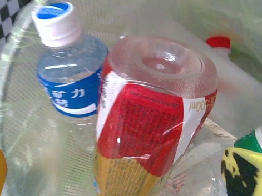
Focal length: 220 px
How much space is there between your fingertips and the upside-down red-and-orange-labelled bottle at x=156, y=127?
4.0 cm

